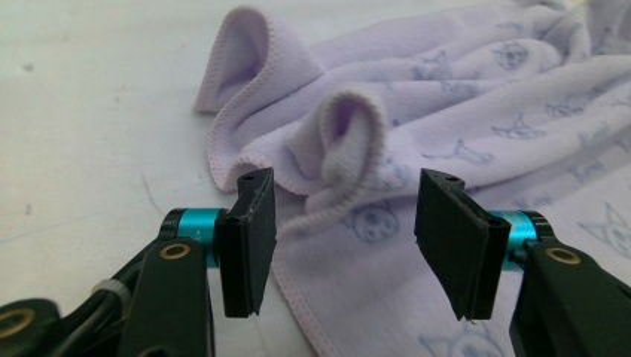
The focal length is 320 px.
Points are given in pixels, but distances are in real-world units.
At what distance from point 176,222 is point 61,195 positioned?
9.3 cm

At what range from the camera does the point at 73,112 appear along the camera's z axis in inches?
6.43

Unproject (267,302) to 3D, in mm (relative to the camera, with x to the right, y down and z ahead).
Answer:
(-18, 45, 118)

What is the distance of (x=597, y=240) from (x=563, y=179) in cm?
3.5

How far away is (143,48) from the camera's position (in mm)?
205

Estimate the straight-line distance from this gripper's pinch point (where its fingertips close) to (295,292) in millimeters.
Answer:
40

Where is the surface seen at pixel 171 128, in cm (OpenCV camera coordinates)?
(-7.4, -2.6, 16.5)

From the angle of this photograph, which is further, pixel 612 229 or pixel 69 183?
pixel 612 229

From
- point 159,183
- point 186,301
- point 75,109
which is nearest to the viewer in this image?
point 186,301

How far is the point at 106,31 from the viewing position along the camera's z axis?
0.21 m

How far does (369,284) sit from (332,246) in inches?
0.95

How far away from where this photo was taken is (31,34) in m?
0.20

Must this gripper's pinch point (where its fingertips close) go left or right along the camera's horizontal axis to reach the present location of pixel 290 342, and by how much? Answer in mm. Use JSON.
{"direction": "left", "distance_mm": 18}

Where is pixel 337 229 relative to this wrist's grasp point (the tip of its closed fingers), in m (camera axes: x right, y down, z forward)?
(-0.002, 0.012, 0.007)

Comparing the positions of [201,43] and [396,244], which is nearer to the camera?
[396,244]

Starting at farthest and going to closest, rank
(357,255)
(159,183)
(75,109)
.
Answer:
(75,109) > (159,183) > (357,255)

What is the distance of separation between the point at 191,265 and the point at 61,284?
83mm

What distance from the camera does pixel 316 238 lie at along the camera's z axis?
0.12m

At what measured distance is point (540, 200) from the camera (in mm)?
165

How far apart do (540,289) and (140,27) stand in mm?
259

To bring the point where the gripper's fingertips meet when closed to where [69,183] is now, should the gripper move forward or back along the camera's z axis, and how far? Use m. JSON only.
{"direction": "forward", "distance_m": 0.024}

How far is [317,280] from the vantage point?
4.93 inches

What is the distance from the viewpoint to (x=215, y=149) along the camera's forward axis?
152 millimetres

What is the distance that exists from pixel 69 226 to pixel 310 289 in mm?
97

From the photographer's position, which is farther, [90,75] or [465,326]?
[90,75]

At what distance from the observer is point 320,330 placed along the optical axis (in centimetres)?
11.4

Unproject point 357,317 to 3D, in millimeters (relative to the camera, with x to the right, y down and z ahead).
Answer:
(15, 51, 119)
